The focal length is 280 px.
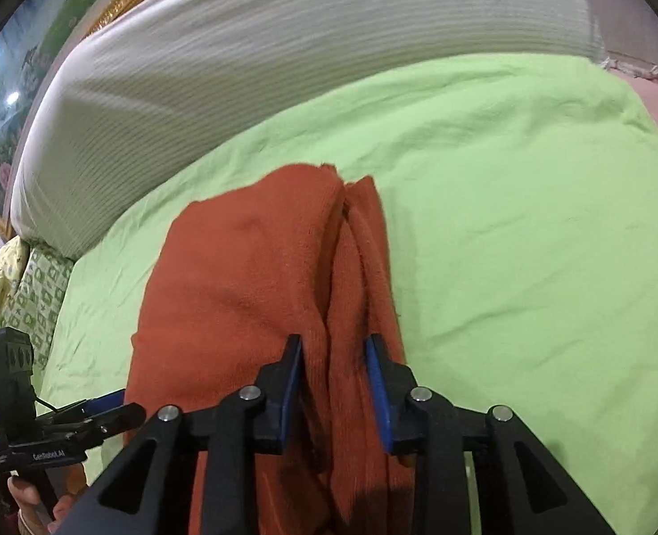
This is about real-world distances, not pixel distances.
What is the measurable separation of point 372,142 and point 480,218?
0.119 meters

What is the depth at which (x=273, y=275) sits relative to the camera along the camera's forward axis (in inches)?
5.20

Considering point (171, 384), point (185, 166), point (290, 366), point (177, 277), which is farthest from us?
point (185, 166)

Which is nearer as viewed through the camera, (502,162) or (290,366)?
(290,366)

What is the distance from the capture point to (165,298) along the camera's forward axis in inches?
6.02

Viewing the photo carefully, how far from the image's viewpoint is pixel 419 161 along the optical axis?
0.190 meters

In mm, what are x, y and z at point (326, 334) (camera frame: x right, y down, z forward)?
(-1, 29, 118)

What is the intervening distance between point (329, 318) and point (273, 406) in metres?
0.054

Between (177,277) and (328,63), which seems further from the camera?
(328,63)

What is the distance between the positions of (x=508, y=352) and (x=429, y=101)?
0.229 m

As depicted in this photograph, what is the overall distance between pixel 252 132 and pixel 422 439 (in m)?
0.333

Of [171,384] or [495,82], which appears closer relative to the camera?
[171,384]

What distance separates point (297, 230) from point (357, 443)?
101 millimetres

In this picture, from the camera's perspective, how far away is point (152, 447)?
5.4 centimetres

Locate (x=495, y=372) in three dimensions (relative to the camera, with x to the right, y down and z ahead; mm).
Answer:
(77, 49, 104)

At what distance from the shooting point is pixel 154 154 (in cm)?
30.7

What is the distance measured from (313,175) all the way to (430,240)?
8.0 centimetres

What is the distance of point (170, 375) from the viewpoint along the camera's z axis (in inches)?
4.80

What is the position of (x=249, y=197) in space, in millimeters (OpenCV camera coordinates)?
(-50, -44, 166)

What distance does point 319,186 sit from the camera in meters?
0.150

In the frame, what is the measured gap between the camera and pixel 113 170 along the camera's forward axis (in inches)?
12.16

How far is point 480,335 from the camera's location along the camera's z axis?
117 mm

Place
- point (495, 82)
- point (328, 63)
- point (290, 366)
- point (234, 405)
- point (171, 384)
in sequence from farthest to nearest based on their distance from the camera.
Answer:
1. point (328, 63)
2. point (495, 82)
3. point (171, 384)
4. point (290, 366)
5. point (234, 405)
